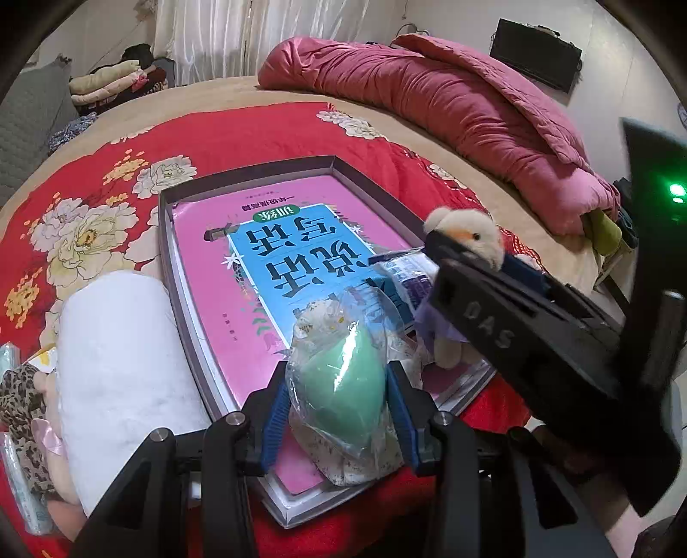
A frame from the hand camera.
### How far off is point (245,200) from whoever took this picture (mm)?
261 mm

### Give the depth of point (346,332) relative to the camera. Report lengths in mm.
109 mm

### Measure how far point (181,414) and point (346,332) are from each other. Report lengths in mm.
79 mm

